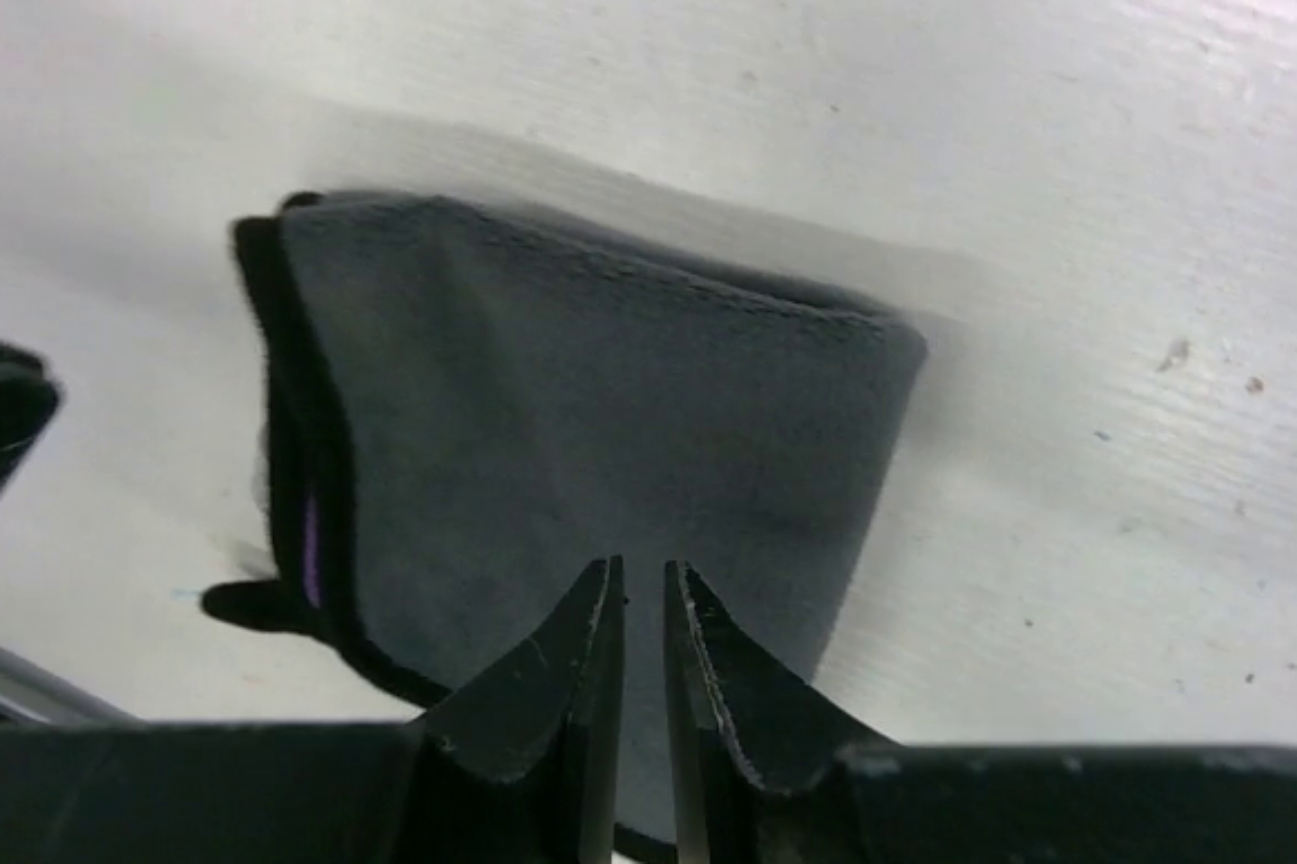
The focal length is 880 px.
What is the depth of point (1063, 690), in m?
0.206
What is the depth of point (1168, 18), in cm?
14.3
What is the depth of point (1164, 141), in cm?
15.1
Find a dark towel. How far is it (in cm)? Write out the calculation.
Pixel: (514, 396)
Endpoints: (269, 419), (839, 607)
Apparent span = sqrt((839 - 269)^2 + (607 - 419)^2) = 600 px
Real span ≈ 14.4 cm
Depth = focal length * real span / apparent span = 880 * 14.4 / 600 = 21.1 cm
